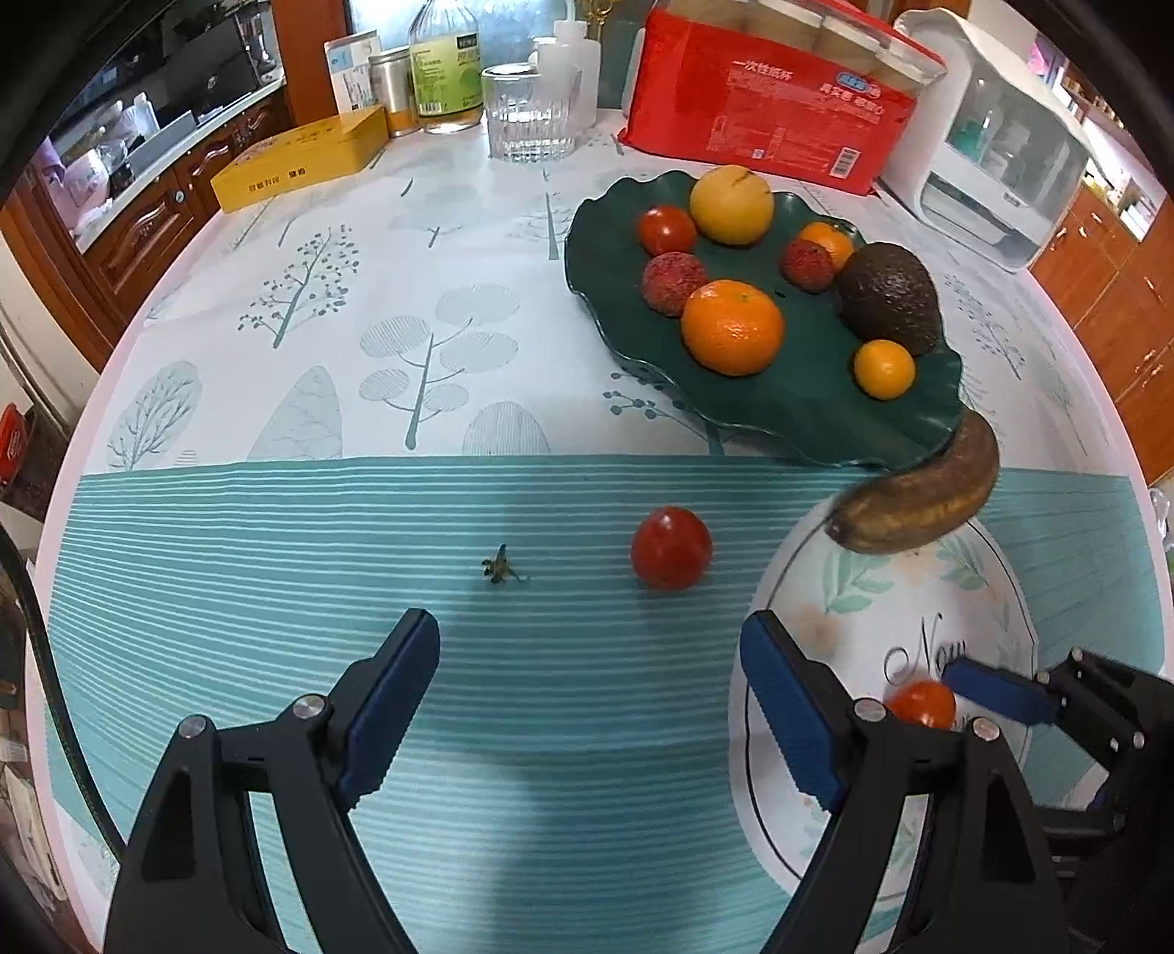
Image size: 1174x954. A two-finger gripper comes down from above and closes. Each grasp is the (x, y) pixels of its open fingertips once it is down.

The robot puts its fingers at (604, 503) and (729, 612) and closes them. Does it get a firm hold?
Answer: Yes

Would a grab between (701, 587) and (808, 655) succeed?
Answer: No

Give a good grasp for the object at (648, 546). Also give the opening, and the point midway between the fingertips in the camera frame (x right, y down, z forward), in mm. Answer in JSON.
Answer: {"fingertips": [[610, 518], [721, 599]], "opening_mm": 49, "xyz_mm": [28, 22, 156]}

